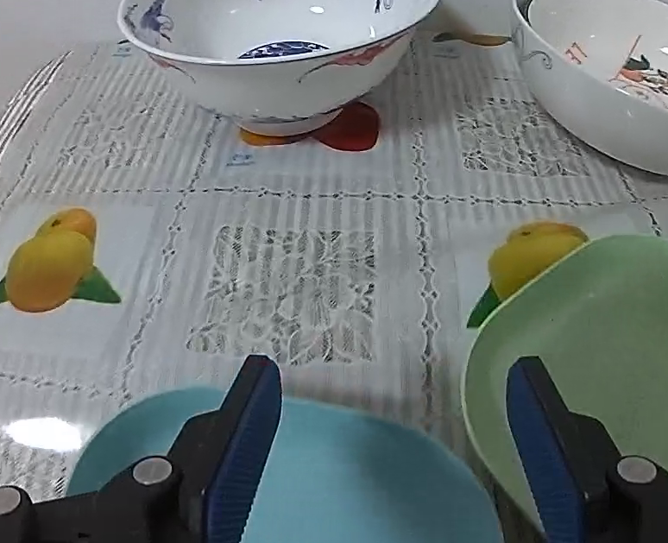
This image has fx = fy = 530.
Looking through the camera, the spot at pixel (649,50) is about 323 millimetres away.
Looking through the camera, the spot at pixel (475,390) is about 182 millimetres away.
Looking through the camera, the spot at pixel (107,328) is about 230 millimetres away.
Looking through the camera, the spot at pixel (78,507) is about 75 millimetres away.
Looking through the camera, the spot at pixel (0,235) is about 267 millimetres away.
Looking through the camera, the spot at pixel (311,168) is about 286 millimetres away.
